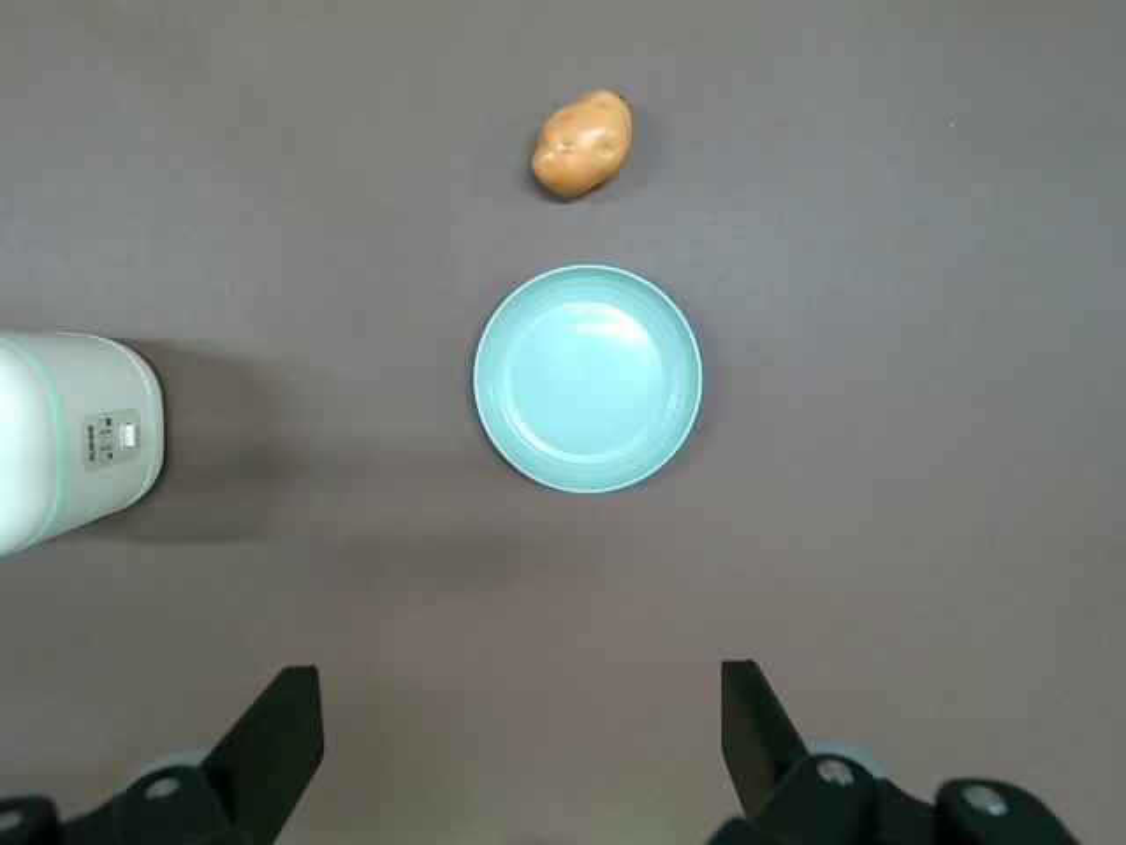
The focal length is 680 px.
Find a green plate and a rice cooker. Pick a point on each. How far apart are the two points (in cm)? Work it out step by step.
Green plate: at (590, 377), depth ≈ 60.6 cm
Rice cooker: at (71, 442), depth ≈ 48.5 cm
Difference across the image ≈ 38.2 cm
Depth difference = 60.6 - 48.5 = 12.1 cm
Total distance = √(difference across the image² + depth difference²) = √(38.2² + 12.1²) = 40.1 cm
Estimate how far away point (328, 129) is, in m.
0.592
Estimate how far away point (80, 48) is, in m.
0.586
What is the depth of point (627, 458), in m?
0.611
